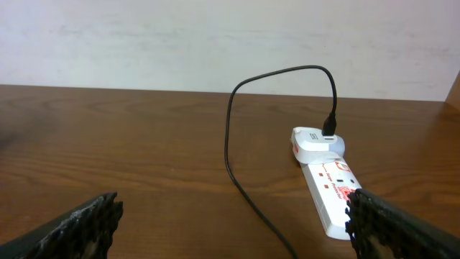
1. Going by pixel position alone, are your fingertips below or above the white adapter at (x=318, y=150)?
Below.
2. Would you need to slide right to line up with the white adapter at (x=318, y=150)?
yep
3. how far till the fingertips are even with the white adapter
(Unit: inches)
Approximately 8.4 inches.
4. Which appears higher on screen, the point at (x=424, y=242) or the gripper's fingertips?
The gripper's fingertips.
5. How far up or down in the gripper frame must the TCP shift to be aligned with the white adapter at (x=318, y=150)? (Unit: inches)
3.6 inches down.
